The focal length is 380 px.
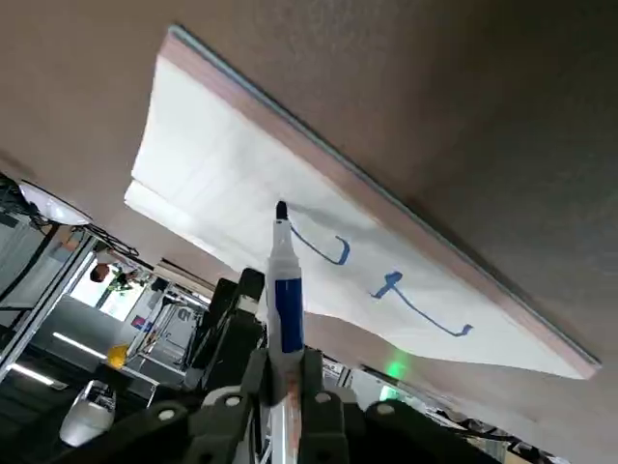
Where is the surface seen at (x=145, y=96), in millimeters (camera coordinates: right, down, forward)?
(-61, -51, 137)

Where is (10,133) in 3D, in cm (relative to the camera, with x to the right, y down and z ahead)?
(-26.7, -8.9, 33.0)

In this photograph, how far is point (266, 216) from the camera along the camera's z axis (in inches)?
6.72

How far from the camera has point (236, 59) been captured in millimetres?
94

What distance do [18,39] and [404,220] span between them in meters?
0.16

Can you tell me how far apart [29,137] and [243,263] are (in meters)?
0.20

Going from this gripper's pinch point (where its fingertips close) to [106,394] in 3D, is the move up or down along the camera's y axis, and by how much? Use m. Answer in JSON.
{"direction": "down", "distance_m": 0.064}

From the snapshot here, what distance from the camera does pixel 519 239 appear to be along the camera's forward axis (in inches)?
4.22

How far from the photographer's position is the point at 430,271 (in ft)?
0.46

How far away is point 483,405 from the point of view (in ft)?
1.64

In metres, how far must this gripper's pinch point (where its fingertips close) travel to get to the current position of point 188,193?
0.10

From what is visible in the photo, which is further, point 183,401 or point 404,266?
point 183,401

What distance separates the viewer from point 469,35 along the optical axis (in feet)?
0.20

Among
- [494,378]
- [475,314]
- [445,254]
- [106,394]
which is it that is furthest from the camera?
[494,378]

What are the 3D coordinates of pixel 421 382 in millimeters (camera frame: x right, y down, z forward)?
(186, 248, 622)

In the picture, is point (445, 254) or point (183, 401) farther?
point (183, 401)

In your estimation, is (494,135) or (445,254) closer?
(494,135)

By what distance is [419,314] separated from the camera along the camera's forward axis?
0.624 ft

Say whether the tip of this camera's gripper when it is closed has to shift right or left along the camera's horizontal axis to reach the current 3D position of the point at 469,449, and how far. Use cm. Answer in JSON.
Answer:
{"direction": "right", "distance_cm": 4.5}

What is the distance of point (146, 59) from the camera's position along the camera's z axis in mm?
114

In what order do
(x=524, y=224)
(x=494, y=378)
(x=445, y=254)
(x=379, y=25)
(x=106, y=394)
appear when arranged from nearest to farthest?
(x=379, y=25) → (x=524, y=224) → (x=445, y=254) → (x=106, y=394) → (x=494, y=378)

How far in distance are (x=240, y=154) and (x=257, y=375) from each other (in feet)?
0.24

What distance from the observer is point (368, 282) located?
0.18 meters

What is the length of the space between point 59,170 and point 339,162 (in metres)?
0.38

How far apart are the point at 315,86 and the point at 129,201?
0.23m

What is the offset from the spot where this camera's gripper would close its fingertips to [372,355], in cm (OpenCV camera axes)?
(10.9, 14.3, 45.2)

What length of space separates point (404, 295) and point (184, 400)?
209 mm
